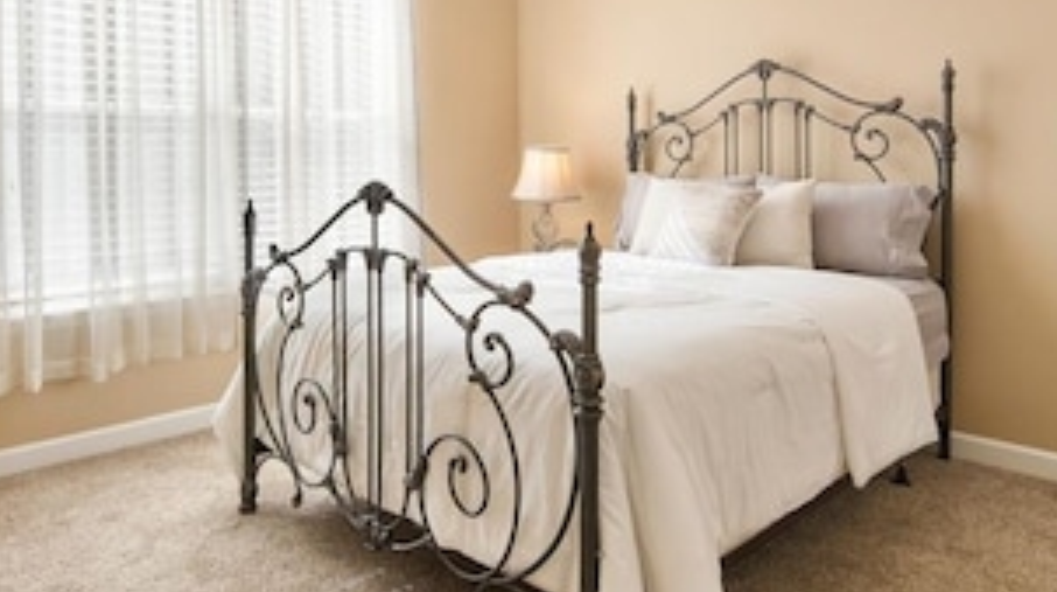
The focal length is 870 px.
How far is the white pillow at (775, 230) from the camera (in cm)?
334.6
